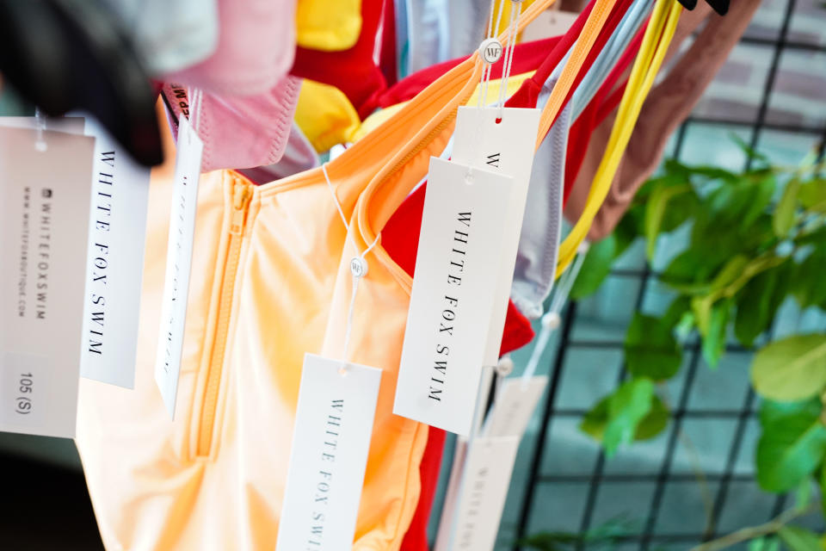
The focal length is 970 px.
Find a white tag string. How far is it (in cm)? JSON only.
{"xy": [354, 268], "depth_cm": 34.0}
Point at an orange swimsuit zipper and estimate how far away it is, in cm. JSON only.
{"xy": [223, 317], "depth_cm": 37.3}
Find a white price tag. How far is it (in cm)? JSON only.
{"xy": [178, 263], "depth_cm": 30.6}
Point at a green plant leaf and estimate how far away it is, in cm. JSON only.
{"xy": [643, 428], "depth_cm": 70.8}
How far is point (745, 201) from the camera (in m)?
0.610
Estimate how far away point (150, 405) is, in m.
0.392
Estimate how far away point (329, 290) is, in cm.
36.0
